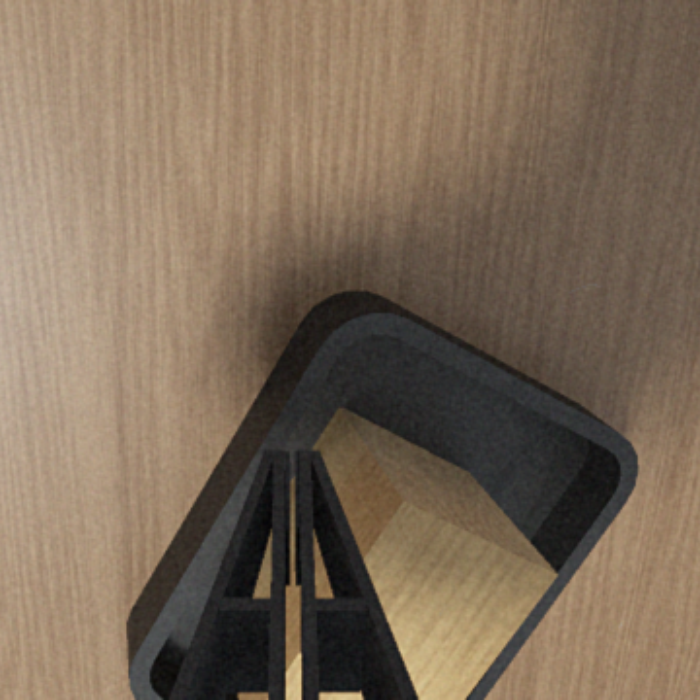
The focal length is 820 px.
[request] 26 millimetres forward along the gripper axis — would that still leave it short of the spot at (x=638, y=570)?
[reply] Yes
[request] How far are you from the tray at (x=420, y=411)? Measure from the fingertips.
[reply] roughly 79 millimetres
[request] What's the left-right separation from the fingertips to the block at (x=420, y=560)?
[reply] From here, 26 millimetres right.
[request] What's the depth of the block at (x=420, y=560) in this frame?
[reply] 162 millimetres from the camera.
